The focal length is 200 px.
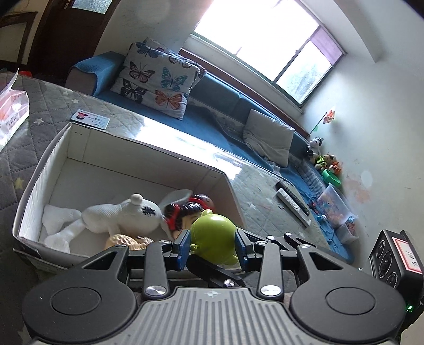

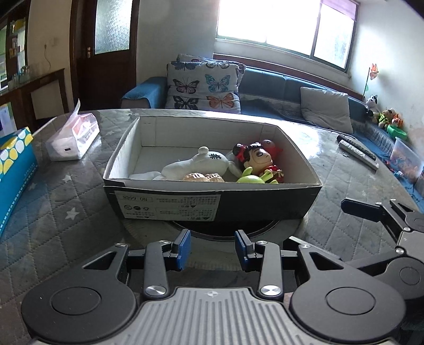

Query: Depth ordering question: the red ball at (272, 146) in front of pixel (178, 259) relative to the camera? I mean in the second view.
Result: No.
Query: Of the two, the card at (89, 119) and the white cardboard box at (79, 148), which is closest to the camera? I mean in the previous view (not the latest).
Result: The white cardboard box.
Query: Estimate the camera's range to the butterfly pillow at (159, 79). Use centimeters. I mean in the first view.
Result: 128.0 cm.
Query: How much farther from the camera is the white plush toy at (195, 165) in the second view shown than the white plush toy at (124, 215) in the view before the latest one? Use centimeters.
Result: 7.2 cm.
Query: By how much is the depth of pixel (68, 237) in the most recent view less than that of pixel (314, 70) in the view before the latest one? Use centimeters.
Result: 218.6 cm.
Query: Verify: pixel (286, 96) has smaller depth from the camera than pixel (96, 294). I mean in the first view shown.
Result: No.
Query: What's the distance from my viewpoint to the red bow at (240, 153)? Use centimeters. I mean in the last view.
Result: 29.9 cm.
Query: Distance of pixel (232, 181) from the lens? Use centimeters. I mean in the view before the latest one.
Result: 50.3 cm.
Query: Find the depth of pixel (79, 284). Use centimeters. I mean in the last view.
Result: 5.4 cm.
